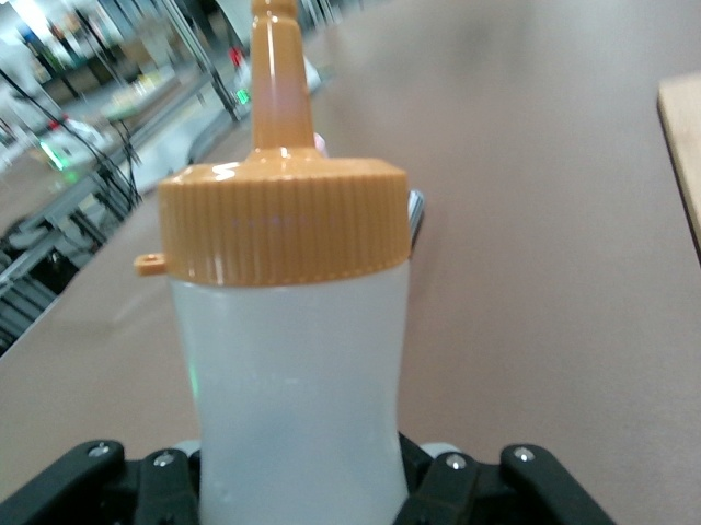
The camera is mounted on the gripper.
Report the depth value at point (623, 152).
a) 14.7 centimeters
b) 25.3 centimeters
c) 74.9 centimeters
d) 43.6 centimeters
d)

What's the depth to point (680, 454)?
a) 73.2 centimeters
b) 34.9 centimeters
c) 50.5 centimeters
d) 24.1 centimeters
d)

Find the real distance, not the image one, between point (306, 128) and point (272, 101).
0.9 centimeters

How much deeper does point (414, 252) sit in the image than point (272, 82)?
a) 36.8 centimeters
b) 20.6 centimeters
a)

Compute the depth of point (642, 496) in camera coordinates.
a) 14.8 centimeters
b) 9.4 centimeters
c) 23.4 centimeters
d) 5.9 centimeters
c)

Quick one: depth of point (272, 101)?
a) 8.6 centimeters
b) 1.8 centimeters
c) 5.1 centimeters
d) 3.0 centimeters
a)

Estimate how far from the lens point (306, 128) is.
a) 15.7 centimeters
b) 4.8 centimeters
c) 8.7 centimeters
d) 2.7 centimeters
c)

